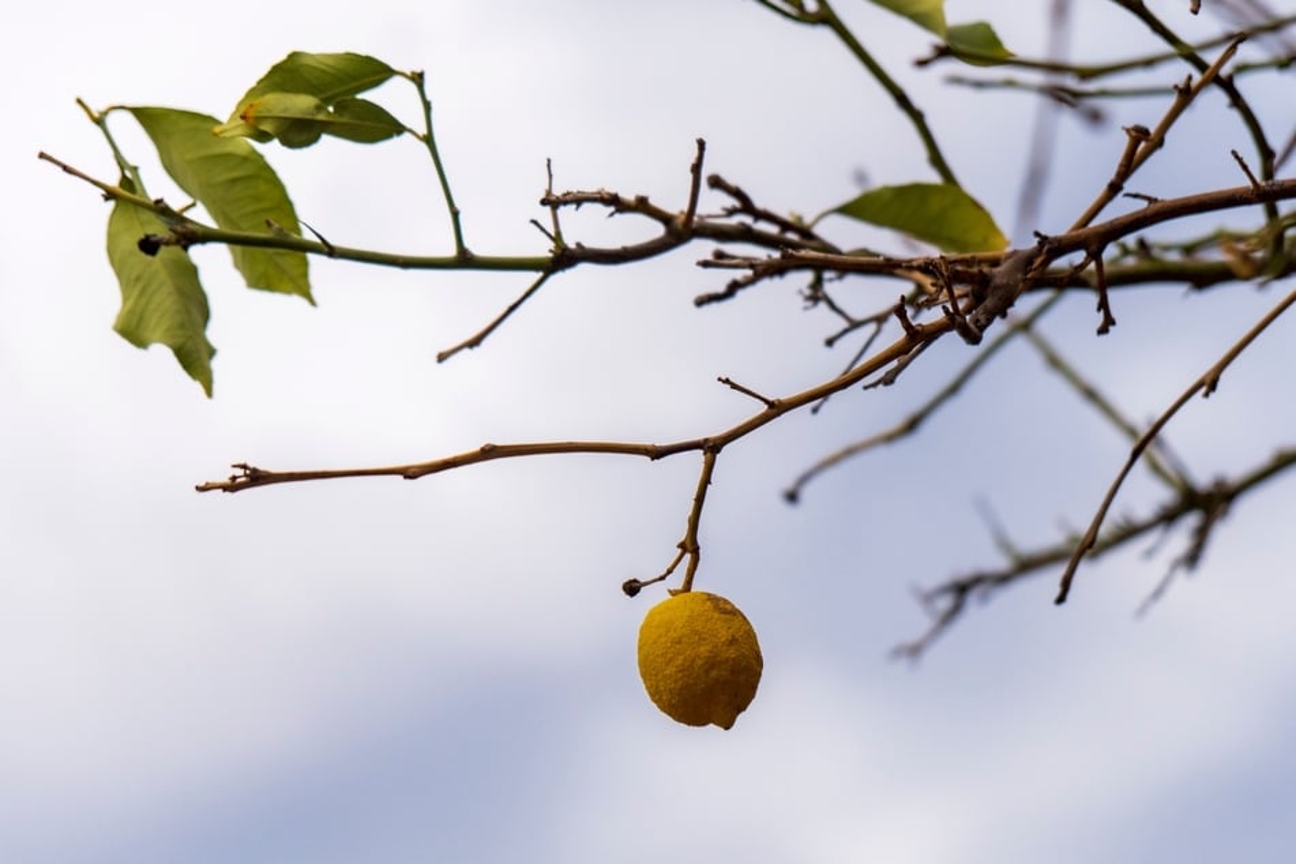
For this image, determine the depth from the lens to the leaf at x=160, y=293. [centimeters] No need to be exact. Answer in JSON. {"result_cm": 115}
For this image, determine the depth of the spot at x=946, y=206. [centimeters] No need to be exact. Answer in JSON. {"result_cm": 131}
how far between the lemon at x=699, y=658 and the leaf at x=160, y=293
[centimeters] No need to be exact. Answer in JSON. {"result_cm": 34}
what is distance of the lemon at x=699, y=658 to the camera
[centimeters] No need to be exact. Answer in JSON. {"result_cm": 104}
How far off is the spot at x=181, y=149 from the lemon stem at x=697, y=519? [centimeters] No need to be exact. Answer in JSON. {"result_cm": 33}
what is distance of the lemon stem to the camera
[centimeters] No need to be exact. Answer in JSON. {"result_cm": 110}
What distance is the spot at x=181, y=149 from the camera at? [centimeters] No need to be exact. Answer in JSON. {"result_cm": 119}
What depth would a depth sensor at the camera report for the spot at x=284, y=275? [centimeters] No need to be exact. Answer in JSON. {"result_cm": 123}
